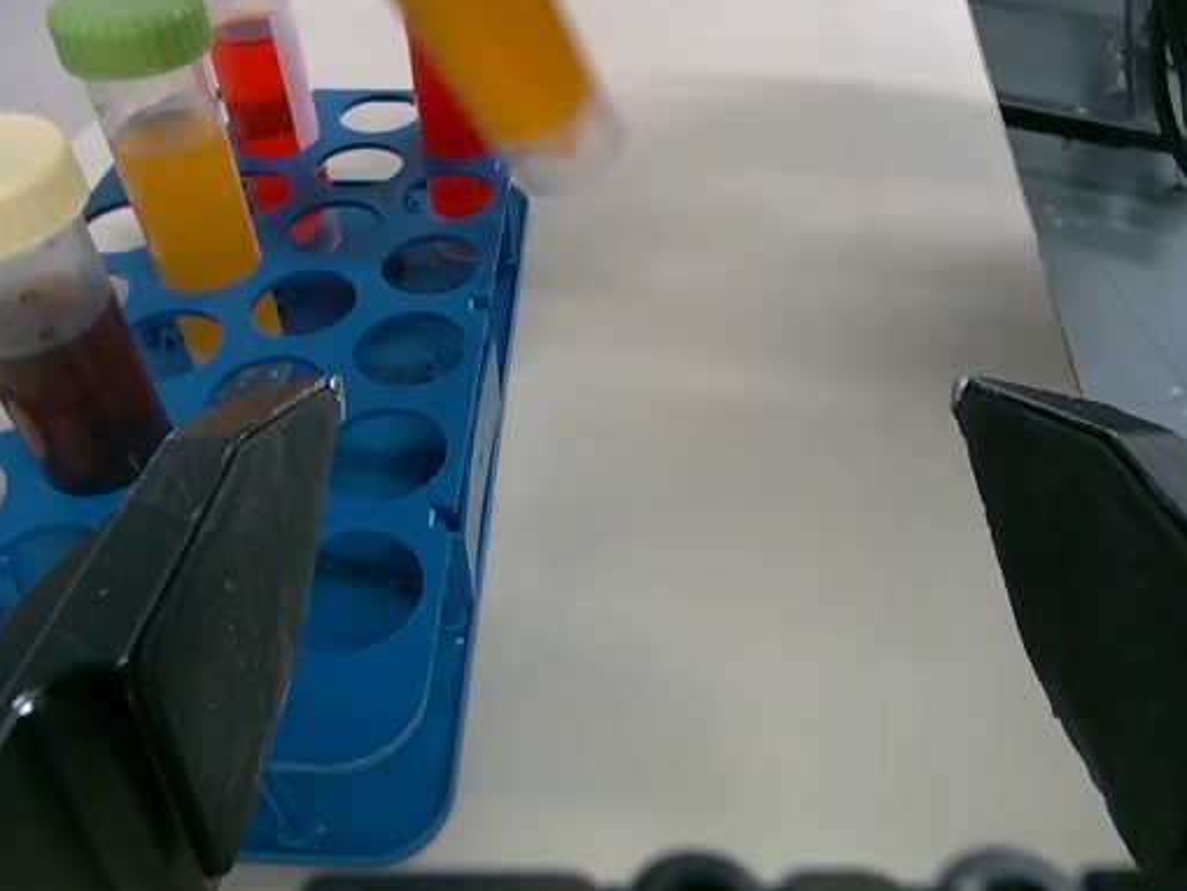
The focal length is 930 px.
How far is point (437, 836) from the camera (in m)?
0.182
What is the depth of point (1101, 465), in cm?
7.6
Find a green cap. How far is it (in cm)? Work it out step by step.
Position in the image: (127, 26)
Edge pixels: (57, 45), (204, 8)
Span in pixels = sqrt((204 - 57)^2 + (45 - 8)^2) = 152 px
True span: about 3.2 cm
Depth = focal length * true span / span in pixels = 930 * 3.2 / 152 = 19.6 cm
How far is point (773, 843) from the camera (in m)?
0.179
